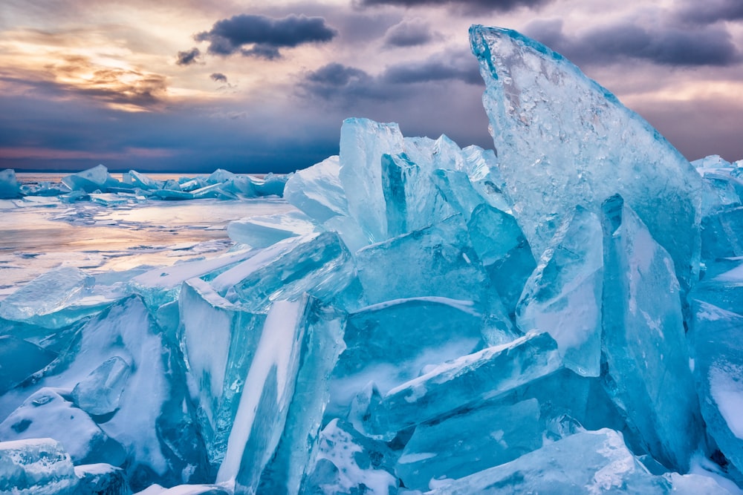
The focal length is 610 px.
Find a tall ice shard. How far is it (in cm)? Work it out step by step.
Pixel: (579, 148)
Opposite edges: (469, 36), (697, 250)
Size in the image = √((697 − 469)² + (250 − 36)²) = 313 px
Real size ≈ 137.3 cm
Depth = focal length × real size / size in the image = 610 × 137.3 / 313 = 267.6 cm
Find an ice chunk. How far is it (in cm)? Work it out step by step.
Pixel: (646, 338)
Opposite edges: (617, 196), (673, 467)
Size in the image = √((673 − 617)² + (467 − 196)²) = 277 px
Real size ≈ 94.7 cm
Depth = focal length × real size / size in the image = 610 × 94.7 / 277 = 208.5 cm
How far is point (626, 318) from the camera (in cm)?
204.5
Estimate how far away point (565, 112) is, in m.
2.686
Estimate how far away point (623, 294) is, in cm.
208.8
